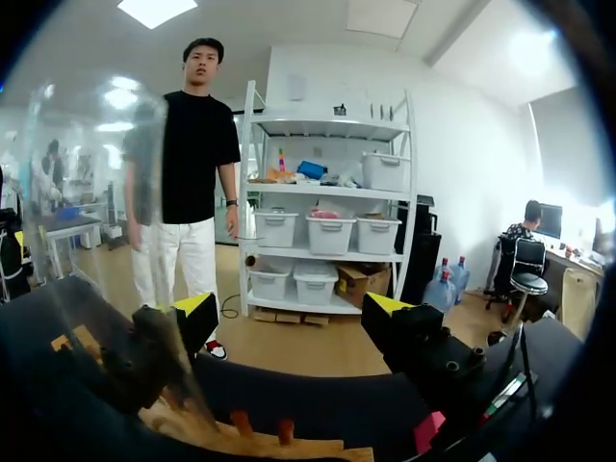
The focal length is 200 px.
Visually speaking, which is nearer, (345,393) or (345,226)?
(345,393)

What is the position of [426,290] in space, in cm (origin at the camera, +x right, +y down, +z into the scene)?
(99.1, 50.2, 124.3)

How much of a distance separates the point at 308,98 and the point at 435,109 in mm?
1277

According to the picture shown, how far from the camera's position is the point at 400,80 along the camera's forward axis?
142.1 cm

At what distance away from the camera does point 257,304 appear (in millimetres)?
1419

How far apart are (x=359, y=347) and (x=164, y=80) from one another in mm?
4114

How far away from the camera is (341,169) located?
1.684 m

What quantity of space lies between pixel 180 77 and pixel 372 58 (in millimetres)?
2715

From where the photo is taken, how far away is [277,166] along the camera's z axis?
171.9cm

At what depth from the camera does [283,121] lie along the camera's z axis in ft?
4.213

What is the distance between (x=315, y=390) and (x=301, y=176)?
133.7cm

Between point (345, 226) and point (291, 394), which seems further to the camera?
point (345, 226)

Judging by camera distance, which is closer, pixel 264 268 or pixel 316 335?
pixel 316 335

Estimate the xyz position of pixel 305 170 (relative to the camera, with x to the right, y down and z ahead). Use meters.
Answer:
(0.074, -0.382, 1.437)

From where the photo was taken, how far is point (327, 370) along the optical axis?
37.53 inches

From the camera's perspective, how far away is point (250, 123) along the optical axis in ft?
4.012

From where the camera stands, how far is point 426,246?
4.446 ft

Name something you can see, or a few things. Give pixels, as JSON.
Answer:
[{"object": "wooden rack", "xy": [250, 444]}, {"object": "test tube", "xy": [120, 250]}]
